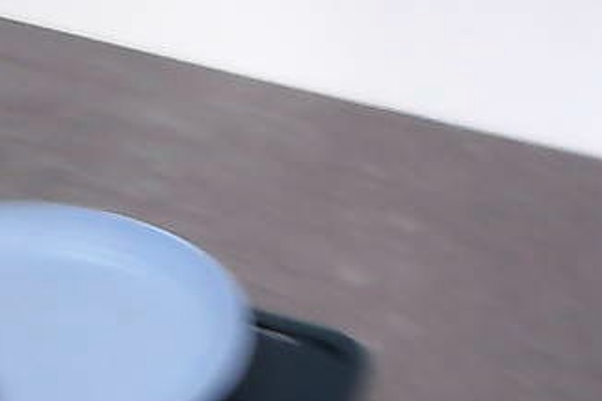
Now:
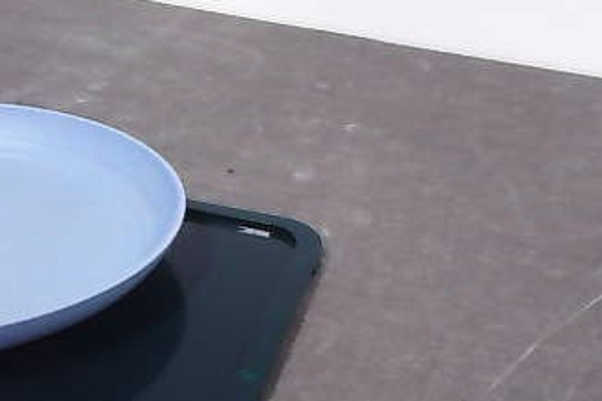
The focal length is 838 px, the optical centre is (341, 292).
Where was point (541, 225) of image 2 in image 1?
[577, 340]
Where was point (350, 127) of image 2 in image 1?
[401, 222]
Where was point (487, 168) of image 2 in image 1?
[529, 272]
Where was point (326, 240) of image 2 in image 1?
[372, 354]
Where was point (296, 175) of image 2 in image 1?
[348, 278]
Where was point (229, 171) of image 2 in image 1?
[285, 273]
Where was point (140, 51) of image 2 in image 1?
[206, 129]
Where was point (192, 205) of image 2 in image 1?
[251, 313]
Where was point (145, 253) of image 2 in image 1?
[209, 375]
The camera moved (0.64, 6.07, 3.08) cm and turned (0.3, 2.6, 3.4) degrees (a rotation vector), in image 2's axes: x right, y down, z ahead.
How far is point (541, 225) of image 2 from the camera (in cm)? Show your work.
Same point in image 1: (577, 340)
Lens distortion: small
Without the rotation = (577, 340) rotated by (-0.3, -2.6, -3.4) degrees = (539, 331)
Disparity in y = 331 - 225 = 106 px
Pixels from centre = 331 - 292 = 39 px
Depth = (focal length · move down - pixels from centre · move ahead) / disparity = (838 · 6.07 - 39 · 3.08) / 106 = (5086.66 - 120.12) / 106 = 4966.54 / 106 = 46.9 cm
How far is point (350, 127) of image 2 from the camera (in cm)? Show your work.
Same point in image 1: (401, 222)
Lens distortion: small
Without the rotation = (401, 222) rotated by (-0.3, -2.6, -3.4) degrees = (359, 224)
Disparity in y = 224 - 127 = 97 px
Pixels from centre = 224 - 292 = -68 px
Depth = (focal length · move down - pixels from centre · move ahead) / disparity = (838 · 6.07 - (-68) · 3.08) / 97 = (5086.66 - (-209.44)) / 97 = 5296.1 / 97 = 54.6 cm
